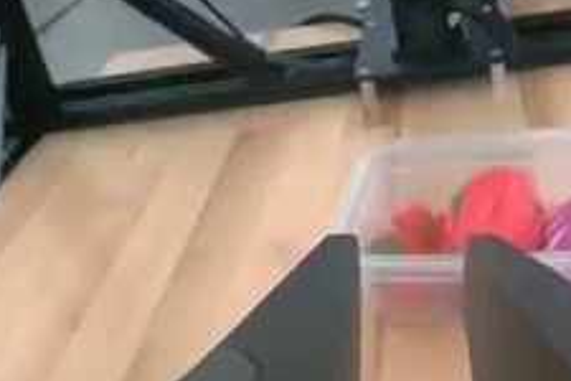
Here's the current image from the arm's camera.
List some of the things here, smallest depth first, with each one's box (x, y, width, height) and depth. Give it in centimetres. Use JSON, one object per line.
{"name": "red toy vegetable", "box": [444, 168, 99, 83], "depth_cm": 41.6}
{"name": "red toy vegetable", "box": [388, 203, 59, 51], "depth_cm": 46.5}

